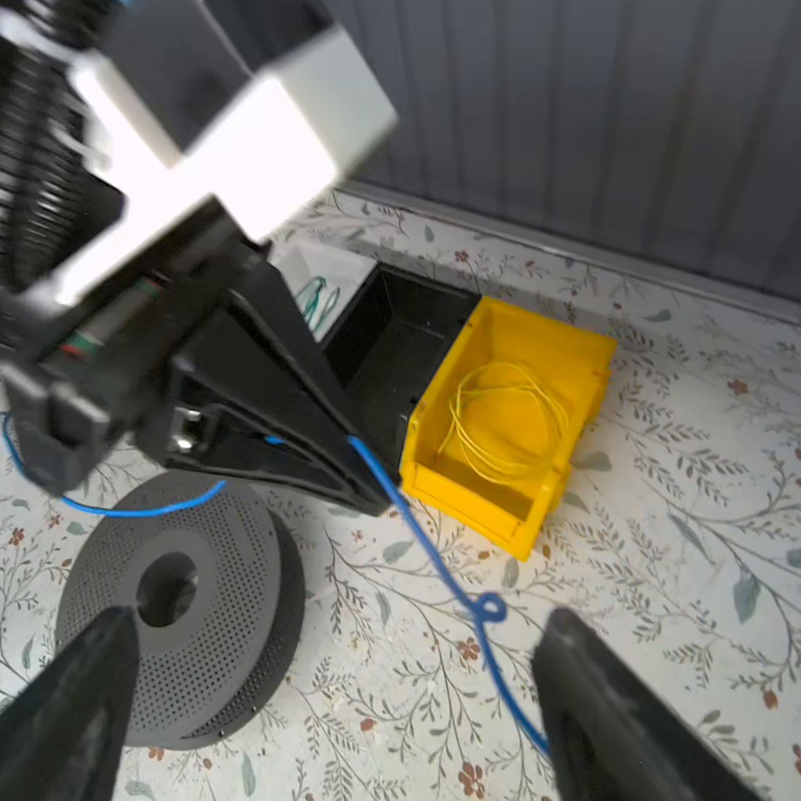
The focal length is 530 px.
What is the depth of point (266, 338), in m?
0.159
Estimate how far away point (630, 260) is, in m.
0.582
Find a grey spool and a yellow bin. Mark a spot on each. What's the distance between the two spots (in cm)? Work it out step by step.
Grey spool: at (204, 566), depth ≈ 44.0 cm
Yellow bin: at (561, 353), depth ≈ 47.7 cm
Difference across the image ≈ 35.3 cm
Depth difference = 47.7 - 44.0 = 3.7 cm
Total distance = sqrt(difference across the image^2 + depth difference^2) = sqrt(35.3^2 + 3.7^2) = 35.5 cm
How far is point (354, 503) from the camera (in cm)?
17.3
